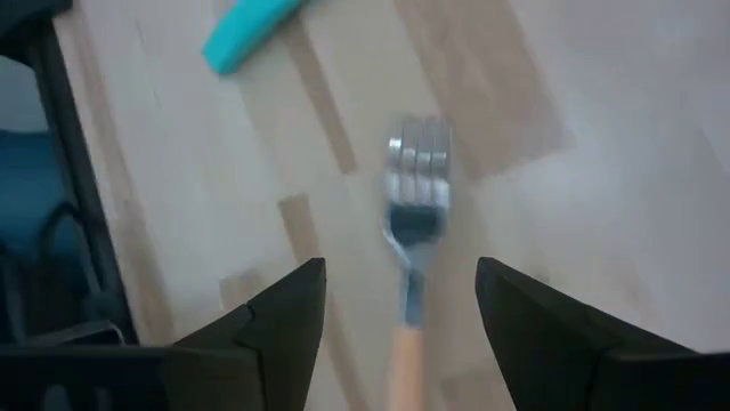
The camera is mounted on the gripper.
What's the depth to pixel (537, 346) in cm? Number only. 7.6
What's the range from the camera to pixel (348, 200) in cm? Number only. 17.5
Need depth of pixel (347, 306) from the camera. (in cm) Number only. 17.2
How far is pixel (637, 58) from where the picture was taken in cm? Number only. 15.4
If I'm looking through this camera, how far away is pixel (235, 212) in cm? Number only. 18.6
How far do you reckon pixel (347, 306) is from pixel (318, 200) in cm? Number only. 5.1
Estimate the true distance between pixel (537, 346) and pixel (637, 58). (in cm) Number only. 14.3
Give me the range from the camera to pixel (327, 74). (in cm) Number only. 18.1
